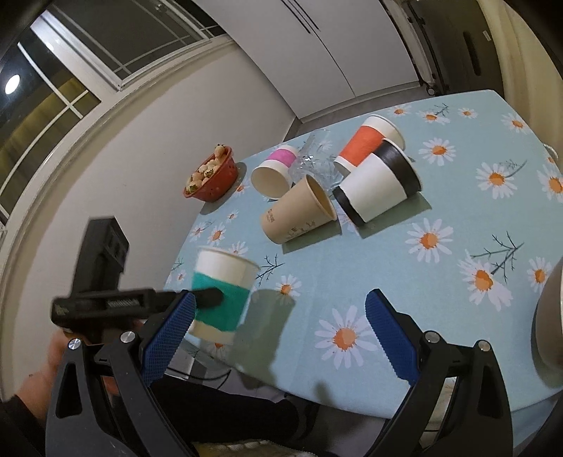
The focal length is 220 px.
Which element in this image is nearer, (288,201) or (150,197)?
(288,201)

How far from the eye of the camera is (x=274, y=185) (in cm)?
36.7

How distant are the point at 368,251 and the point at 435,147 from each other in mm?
194

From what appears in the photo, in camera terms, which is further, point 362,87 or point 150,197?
point 362,87

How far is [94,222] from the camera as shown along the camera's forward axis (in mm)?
154

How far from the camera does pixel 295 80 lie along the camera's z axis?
127.8 cm

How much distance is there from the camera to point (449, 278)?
15.4 cm

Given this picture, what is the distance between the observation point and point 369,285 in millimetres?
206

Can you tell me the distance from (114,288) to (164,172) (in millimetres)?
727

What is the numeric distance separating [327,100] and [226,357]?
5.450 feet

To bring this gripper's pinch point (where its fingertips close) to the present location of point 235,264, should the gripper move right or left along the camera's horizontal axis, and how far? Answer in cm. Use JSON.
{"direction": "left", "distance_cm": 4.2}

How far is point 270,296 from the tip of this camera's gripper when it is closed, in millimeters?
157

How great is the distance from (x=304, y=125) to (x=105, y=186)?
147.5 centimetres

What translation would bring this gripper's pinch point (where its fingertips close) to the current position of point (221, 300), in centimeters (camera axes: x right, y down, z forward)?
(-5.5, 2.5, 6.1)

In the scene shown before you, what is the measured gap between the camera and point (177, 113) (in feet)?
2.66

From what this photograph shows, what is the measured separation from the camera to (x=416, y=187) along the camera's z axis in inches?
7.62

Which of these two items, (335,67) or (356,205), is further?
(335,67)

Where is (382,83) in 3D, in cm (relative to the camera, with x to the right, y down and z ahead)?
(71.5, -103.2, 109.3)

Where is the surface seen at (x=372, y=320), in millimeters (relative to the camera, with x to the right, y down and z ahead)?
(50, 47, 102)

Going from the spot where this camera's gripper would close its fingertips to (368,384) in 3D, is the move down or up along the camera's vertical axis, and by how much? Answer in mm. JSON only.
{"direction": "down", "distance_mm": 99}

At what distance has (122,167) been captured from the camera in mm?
623

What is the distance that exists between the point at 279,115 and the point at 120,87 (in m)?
1.13

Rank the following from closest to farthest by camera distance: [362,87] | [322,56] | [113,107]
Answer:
[113,107], [322,56], [362,87]

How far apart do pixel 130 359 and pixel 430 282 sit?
0.23 meters

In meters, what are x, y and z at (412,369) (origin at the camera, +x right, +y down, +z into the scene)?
(0.050, 0.051, 0.057)

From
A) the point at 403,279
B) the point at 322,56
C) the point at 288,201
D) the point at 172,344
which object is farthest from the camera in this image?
the point at 322,56

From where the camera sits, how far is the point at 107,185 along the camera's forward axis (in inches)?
22.73
